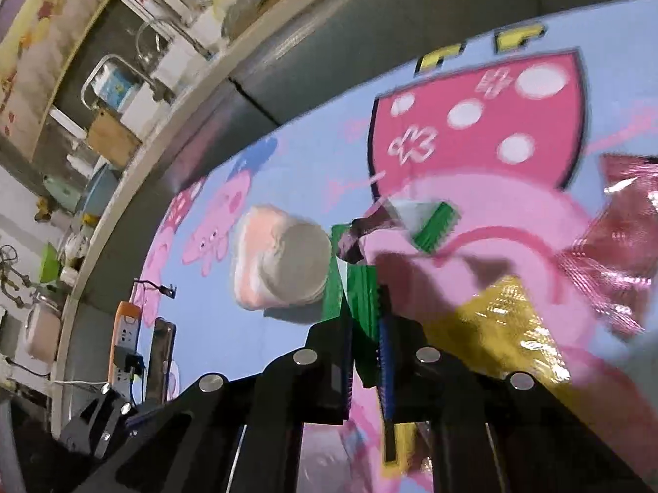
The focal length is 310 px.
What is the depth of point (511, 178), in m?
0.17
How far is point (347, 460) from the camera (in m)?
0.14
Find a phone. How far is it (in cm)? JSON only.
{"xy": [161, 354], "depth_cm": 33.6}
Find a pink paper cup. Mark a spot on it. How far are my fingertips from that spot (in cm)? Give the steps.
Where the fingertips would meet: pixel (365, 311), depth ≈ 12.9 cm
Pink paper cup: pixel (281, 261), depth ≈ 18.7 cm
Ahead = object depth - fingertip depth = 18.7 - 12.9 = 5.8 cm
Right of the fingertips ≈ -5.2 cm
Down from the fingertips ≈ -1.5 cm
Total distance = √(ahead² + right² + down²) = √(5.8² + (-5.2)² + (-1.5)²) = 7.9 cm
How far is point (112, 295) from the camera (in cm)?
87.1
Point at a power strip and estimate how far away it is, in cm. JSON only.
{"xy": [125, 341], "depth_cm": 42.8}
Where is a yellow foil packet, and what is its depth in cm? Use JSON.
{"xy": [502, 321], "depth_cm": 13.6}
